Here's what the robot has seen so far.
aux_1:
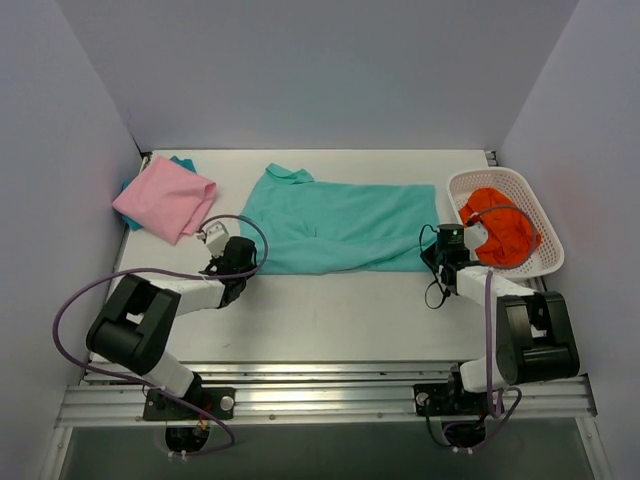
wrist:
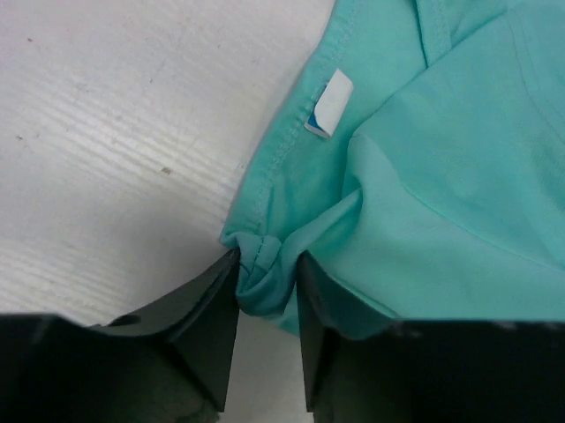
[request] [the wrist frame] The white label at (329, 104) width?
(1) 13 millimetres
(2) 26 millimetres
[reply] 1
